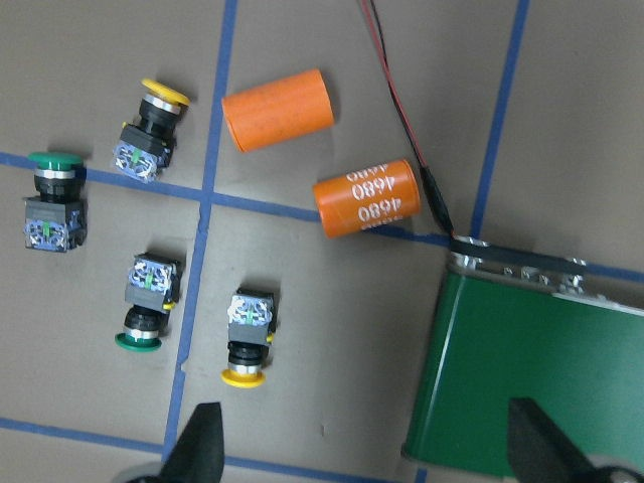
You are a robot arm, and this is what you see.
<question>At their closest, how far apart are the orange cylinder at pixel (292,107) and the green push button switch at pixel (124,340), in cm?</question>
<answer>Approx. 17.8 centimetres.</answer>
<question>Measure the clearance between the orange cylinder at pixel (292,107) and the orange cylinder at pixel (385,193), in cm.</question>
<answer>Approx. 3.9 centimetres.</answer>
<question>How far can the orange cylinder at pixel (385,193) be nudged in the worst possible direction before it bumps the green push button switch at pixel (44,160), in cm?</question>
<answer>Approx. 19.3 centimetres.</answer>
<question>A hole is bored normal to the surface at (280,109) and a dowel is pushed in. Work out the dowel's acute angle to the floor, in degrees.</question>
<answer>Approx. 90°.</answer>
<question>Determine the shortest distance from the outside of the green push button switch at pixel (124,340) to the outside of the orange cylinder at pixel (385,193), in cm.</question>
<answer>Approx. 17.3 centimetres.</answer>
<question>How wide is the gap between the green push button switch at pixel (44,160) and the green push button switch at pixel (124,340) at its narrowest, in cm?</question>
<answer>Approx. 14.2 centimetres.</answer>
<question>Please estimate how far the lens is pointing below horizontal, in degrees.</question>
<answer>Approx. 82°.</answer>
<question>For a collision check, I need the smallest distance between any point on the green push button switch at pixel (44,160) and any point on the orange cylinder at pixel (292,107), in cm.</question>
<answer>Approx. 12.8 centimetres.</answer>
